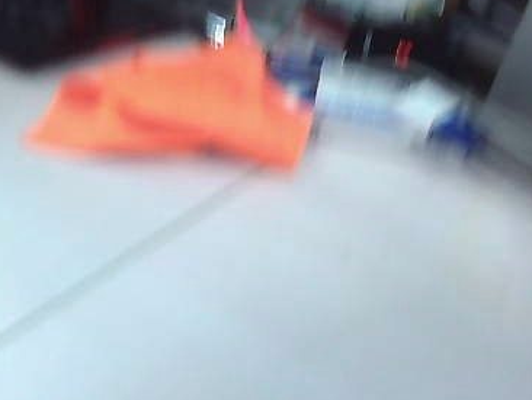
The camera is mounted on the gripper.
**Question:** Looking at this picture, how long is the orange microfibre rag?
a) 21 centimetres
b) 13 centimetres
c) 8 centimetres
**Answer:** a)

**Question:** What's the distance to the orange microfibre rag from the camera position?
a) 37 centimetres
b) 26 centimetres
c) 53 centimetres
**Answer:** c)

